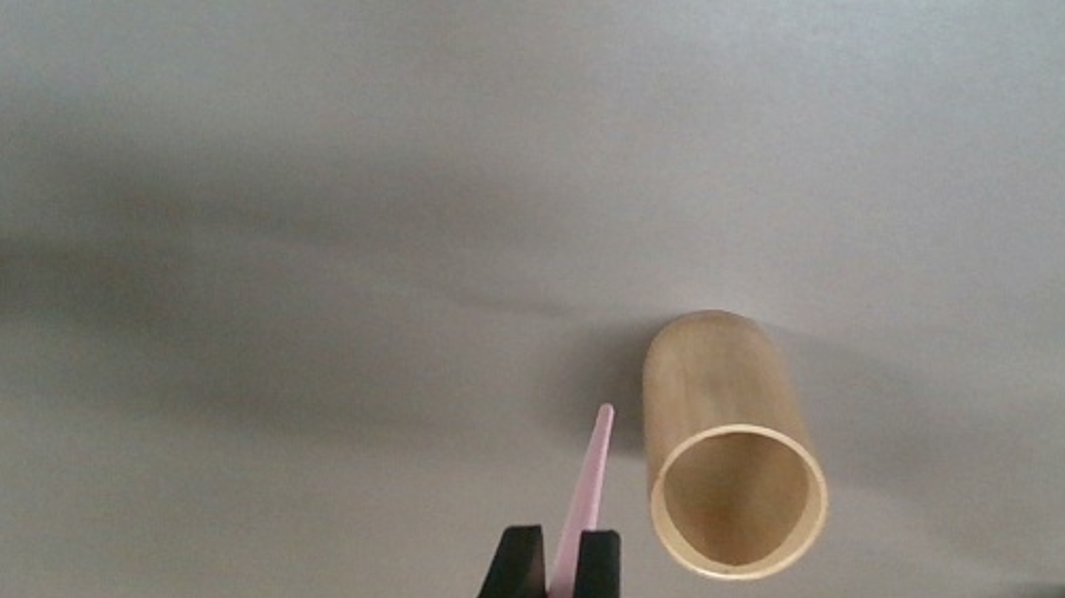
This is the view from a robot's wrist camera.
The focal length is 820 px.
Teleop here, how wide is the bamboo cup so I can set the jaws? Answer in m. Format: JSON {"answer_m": 0.072}
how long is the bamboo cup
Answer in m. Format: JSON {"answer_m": 0.140}
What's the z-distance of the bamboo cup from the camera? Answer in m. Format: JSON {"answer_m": 0.431}
